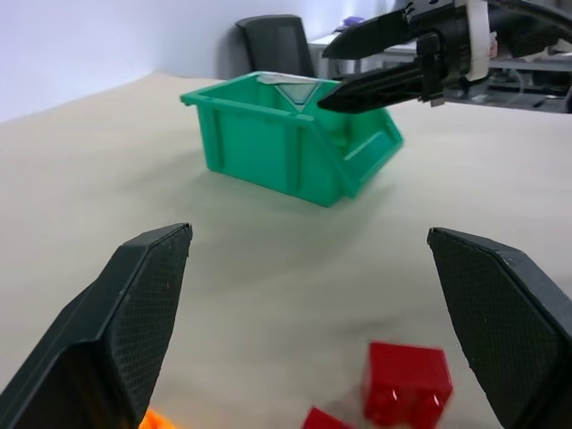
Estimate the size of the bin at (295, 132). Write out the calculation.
Physical size ≈ 21.1 cm
Edges: (180, 96), (386, 161)
Apparent size = sqrt((386 - 180)^2 + (161 - 96)^2) = 216 px
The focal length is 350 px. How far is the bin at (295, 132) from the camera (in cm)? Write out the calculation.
Distance = focal length * physical size / apparent size = 350 * 21.1 / 216 = 34.2 cm
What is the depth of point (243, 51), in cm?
97.8
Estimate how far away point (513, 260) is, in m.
0.07
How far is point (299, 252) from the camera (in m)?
0.26
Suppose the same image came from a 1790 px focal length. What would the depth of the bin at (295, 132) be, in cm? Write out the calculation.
Distance = focal length * physical size / apparent size = 1790 * 21.1 / 216 = 174.9 cm
